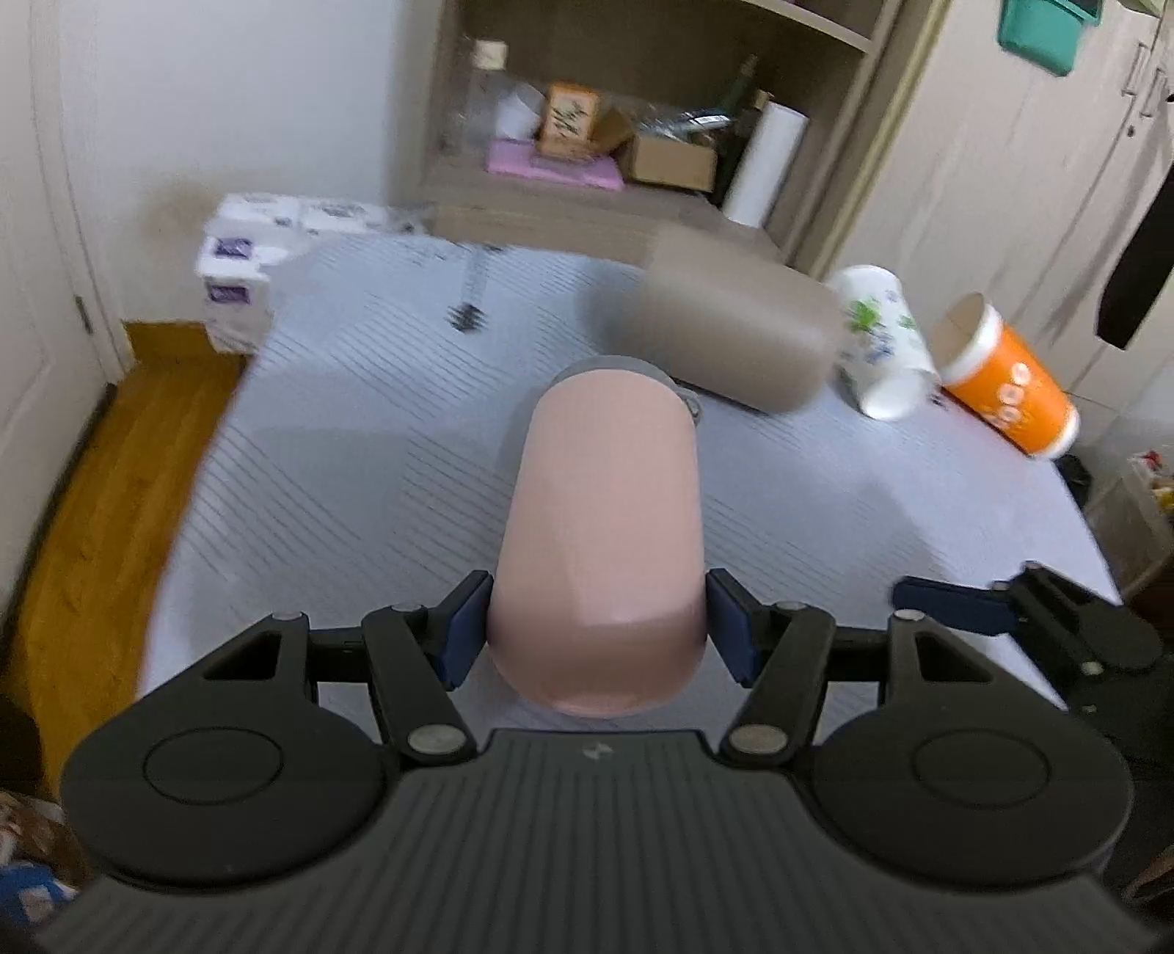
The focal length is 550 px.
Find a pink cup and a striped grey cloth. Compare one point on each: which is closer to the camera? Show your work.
Pink cup: at (602, 536), depth ≈ 13.0 cm
Striped grey cloth: at (353, 470), depth ≈ 20.6 cm
Comparison: 13.0 < 20.6
Closer to the camera: pink cup
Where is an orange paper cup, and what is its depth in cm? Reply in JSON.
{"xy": [1006, 382], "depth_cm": 31.8}
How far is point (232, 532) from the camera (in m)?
0.173
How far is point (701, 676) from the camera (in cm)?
18.4
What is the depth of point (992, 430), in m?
0.362
